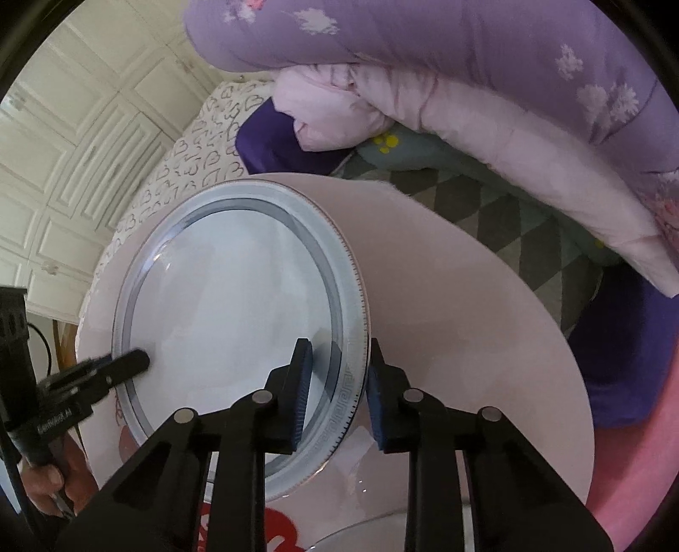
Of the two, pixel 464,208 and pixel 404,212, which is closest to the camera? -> pixel 404,212
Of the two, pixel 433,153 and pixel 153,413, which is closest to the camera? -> pixel 153,413
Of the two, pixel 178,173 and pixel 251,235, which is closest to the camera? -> pixel 251,235
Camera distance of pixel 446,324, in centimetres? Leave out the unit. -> 12.6
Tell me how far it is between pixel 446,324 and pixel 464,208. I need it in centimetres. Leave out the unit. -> 41.2
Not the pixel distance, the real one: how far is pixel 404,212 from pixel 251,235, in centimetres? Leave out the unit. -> 9.5
